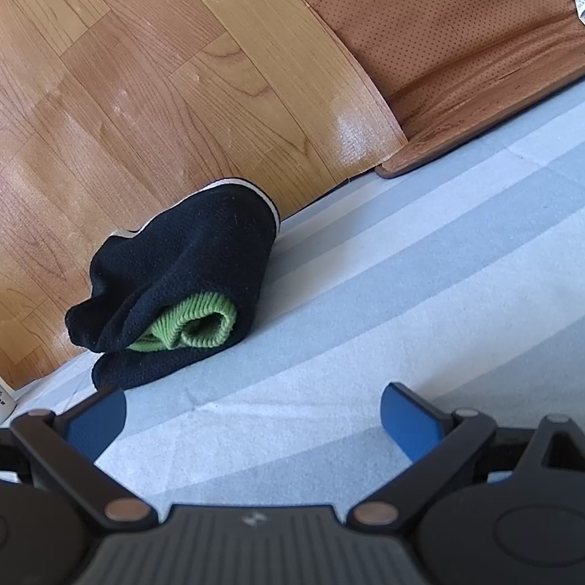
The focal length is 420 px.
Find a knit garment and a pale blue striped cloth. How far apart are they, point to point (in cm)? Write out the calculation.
Knit garment: pixel (212, 244), depth ≈ 29.0 cm
Pale blue striped cloth: pixel (531, 275), depth ≈ 14.7 cm
Difference across the image ≈ 14.6 cm
Depth difference = 29.0 - 14.7 = 14.3 cm
Straight-line distance = √(difference across the image² + depth difference²) = √(14.6² + 14.3²) = 20.4 cm
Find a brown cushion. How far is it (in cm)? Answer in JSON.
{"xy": [462, 23], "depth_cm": 34.4}
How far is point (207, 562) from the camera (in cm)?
4.7
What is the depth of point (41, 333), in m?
0.611
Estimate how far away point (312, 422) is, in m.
0.169
